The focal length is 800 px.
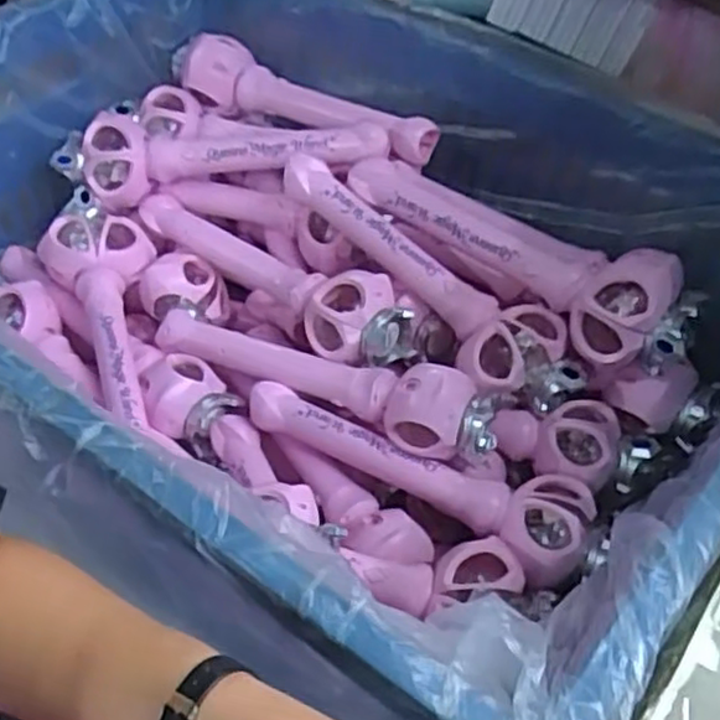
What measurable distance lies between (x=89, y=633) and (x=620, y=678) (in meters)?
0.27

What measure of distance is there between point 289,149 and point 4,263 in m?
0.36

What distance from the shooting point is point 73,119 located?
37.36 inches

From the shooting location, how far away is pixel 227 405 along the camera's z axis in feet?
2.63

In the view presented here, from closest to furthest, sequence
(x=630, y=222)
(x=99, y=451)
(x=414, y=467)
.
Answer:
(x=99, y=451) → (x=414, y=467) → (x=630, y=222)

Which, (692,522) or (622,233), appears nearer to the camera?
(692,522)

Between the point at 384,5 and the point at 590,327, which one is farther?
the point at 384,5

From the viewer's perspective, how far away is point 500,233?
2.704 ft

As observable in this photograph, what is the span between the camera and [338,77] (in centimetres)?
95.6

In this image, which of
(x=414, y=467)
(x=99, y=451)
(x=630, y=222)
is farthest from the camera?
(x=630, y=222)

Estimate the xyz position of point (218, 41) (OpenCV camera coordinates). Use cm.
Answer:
(-16.6, -36.1, 96.6)

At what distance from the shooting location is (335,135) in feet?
2.83

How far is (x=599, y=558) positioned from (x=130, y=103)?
721mm

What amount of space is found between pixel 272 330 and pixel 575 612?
0.52 meters

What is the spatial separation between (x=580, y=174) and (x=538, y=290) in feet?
0.47

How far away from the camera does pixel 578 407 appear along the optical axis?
792 millimetres

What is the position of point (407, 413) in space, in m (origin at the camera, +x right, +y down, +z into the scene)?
(0.041, 0.050, 0.733)

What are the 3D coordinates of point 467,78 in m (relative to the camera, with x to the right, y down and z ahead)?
(0.105, -0.280, 0.872)

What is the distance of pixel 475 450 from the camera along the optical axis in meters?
0.74

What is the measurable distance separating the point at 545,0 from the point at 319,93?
0.25m

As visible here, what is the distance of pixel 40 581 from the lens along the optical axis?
360 mm

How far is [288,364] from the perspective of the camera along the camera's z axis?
0.79 m

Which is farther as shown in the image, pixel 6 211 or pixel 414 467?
pixel 6 211
